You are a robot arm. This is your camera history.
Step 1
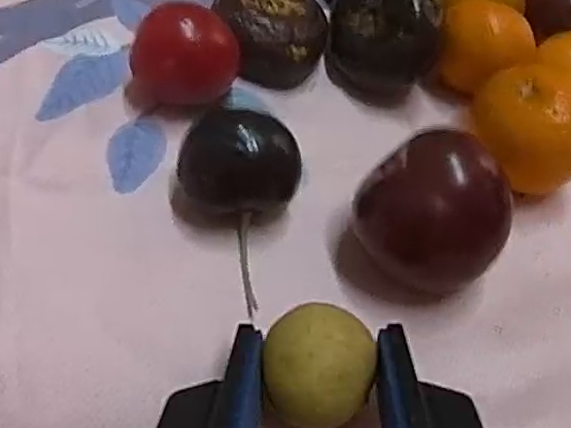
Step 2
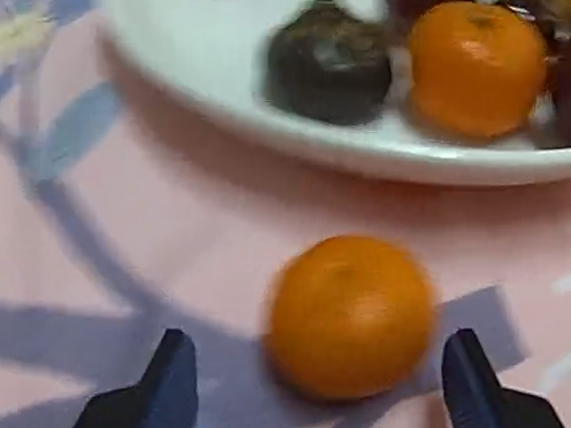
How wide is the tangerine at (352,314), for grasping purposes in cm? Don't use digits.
four centimetres
